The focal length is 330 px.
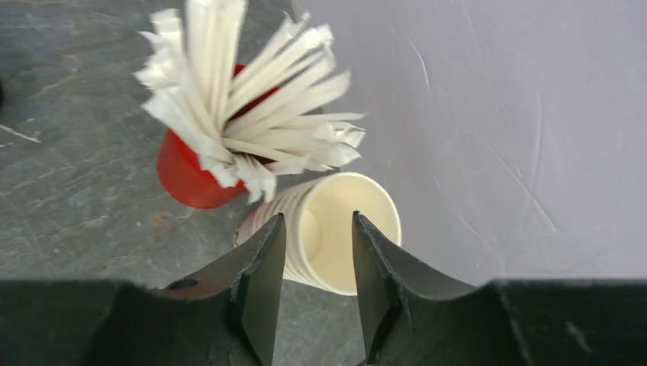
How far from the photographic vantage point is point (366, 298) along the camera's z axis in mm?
102

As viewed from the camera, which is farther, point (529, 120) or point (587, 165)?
point (529, 120)

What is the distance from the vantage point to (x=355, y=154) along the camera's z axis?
0.786 ft

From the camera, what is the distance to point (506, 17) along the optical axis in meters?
0.314

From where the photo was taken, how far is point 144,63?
0.394 m

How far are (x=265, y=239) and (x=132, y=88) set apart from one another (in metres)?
0.362

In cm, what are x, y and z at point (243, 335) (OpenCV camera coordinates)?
(-1.7, 3.2, 6.9)

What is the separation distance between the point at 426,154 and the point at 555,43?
6.90 inches

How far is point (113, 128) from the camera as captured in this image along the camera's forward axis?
14.26 inches

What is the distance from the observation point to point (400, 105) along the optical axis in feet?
1.438

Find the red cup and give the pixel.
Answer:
(187, 179)

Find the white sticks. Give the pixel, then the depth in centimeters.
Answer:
(245, 100), 30.1 centimeters

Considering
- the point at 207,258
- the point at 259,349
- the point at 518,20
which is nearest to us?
the point at 259,349

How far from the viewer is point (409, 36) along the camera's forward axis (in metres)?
0.406

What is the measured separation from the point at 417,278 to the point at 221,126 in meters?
0.271

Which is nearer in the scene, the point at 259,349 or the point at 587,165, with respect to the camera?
the point at 259,349

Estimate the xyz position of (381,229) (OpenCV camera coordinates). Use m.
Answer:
(0.048, 0.037, 0.268)

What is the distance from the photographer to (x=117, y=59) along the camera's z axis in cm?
37.9

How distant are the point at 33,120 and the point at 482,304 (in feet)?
1.411
